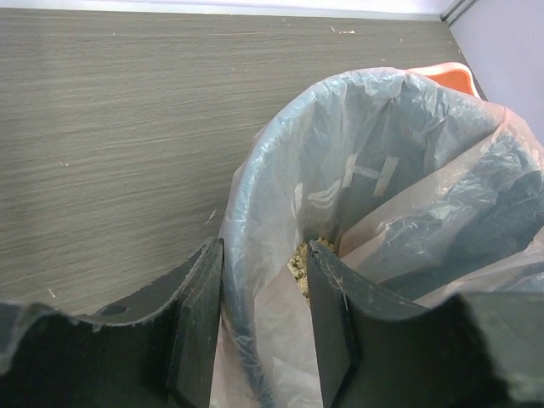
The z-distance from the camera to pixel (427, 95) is 0.205 metres.
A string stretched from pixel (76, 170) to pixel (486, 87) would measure 0.840 metres.
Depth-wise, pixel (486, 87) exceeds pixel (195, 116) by 0.292 metres.
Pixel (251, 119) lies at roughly 0.494 metres from the camera.
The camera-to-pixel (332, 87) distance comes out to 0.177 metres.
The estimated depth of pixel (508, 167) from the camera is 0.227 metres.
